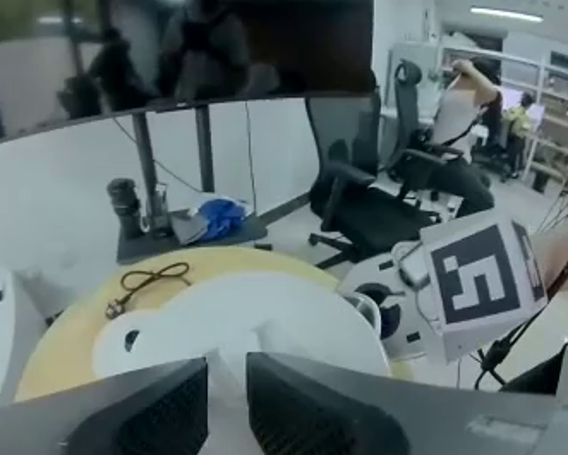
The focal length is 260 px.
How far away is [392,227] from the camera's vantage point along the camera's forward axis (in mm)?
1206

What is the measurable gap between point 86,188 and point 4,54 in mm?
622

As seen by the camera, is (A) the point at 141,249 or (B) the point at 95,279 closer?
(A) the point at 141,249

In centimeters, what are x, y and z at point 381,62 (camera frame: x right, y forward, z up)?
(110.0, 247.4, 170.1)

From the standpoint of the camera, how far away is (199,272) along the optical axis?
0.50 metres

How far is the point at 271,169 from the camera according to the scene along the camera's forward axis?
1777 millimetres

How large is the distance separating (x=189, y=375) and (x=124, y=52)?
2.347 ft

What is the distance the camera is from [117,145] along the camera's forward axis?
2.945 ft

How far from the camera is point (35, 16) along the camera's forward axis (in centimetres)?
31.8

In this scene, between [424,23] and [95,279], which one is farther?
[424,23]

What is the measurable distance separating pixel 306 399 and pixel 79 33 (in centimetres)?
77.6

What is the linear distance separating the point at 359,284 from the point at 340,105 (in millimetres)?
1267

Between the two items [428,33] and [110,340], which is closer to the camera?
[110,340]

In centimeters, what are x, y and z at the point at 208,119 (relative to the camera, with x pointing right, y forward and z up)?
(-23.9, 78.9, 36.1)

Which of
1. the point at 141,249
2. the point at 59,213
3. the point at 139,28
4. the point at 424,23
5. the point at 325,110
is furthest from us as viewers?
the point at 424,23

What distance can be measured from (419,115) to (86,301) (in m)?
2.46

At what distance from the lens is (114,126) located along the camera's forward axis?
856mm

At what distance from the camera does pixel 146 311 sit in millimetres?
384

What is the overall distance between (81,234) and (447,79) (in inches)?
133.56

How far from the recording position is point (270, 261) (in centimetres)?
55.0

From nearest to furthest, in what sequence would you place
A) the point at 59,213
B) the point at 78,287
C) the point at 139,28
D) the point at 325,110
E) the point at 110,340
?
the point at 110,340
the point at 139,28
the point at 59,213
the point at 78,287
the point at 325,110

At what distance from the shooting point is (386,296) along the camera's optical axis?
0.739 ft

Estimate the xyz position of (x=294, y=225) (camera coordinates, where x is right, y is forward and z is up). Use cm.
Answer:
(8.0, 198.9, 1.2)
